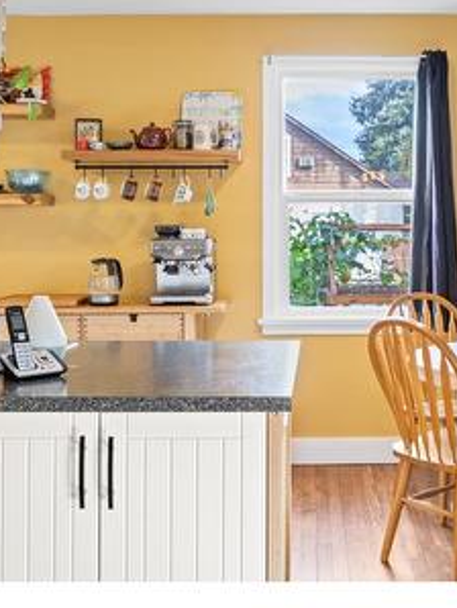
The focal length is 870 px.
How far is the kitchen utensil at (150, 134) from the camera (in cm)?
439.8
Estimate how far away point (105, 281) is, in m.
4.39
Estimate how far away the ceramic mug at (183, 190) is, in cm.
450.0
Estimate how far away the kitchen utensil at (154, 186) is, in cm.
457.0
